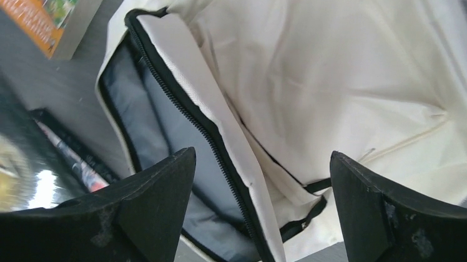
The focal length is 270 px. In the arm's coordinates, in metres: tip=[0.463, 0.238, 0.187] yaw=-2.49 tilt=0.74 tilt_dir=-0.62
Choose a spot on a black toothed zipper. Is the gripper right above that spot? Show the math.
Black toothed zipper: at (241, 194)
Going straight down, the gripper lands at: (295, 120)
Gap right in the image ≈ -0.027 m
Gap up in the image ≈ -0.046 m
Image right, in the arm's axes = (cos(yaw), sin(yaw)) = (cos(-2.49), sin(-2.49)) = (-0.795, -0.606)
Image up, in the arm's axes = (-sin(yaw), cos(yaw)) = (0.606, -0.795)
Move = gap right * image right + gap up * image up = -0.027 * (-0.795, -0.606) + (-0.046) * (0.606, -0.795) = (-0.006, 0.053) m
Goal = tip + move = (0.463, 0.238) + (-0.006, 0.053) = (0.457, 0.291) m
Length of the move = sqrt((-0.006)^2 + 0.053^2) = 0.053 m
Lined up (within 0.02 m)? 0.053 >= 0.02, so no
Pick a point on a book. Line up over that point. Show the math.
Book: at (50, 2)
Going straight down, the gripper lands at: (295, 120)
Gap right in the image ≈ -0.318 m
Gap up in the image ≈ 0.133 m
Image right, in the arm's axes = (cos(yaw), sin(yaw)) = (cos(-2.49), sin(-2.49)) = (-0.795, -0.606)
Image up, in the arm's axes = (-sin(yaw), cos(yaw)) = (0.606, -0.795)
Move = gap right * image right + gap up * image up = -0.318 * (-0.795, -0.606) + 0.133 * (0.606, -0.795) = (0.333, 0.087) m
Goal = tip + move = (0.463, 0.238) + (0.333, 0.087) = (0.796, 0.325) m
Length of the move = sqrt(0.333^2 + 0.087^2) = 0.344 m
Lined up already (within 0.02 m)? 0.344 >= 0.02, so no
